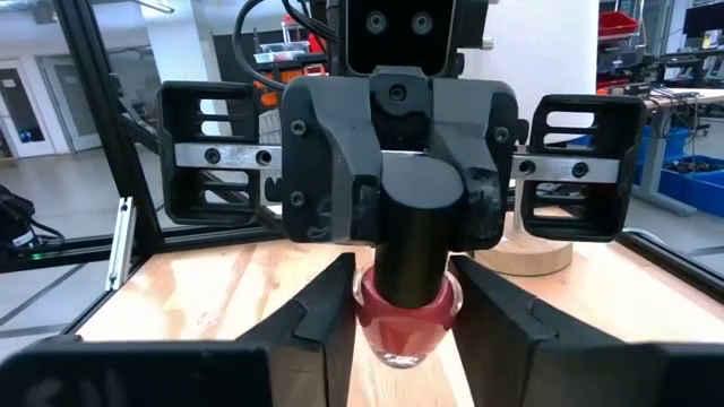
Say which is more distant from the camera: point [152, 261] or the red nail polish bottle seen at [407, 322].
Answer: point [152, 261]
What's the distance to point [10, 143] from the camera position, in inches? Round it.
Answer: 176 inches
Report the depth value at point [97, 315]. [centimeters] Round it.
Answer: 46 centimeters
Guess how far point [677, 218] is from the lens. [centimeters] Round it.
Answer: 241 centimeters
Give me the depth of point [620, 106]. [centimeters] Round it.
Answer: 14 centimeters
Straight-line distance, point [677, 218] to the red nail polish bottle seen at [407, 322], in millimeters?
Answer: 3112 millimeters
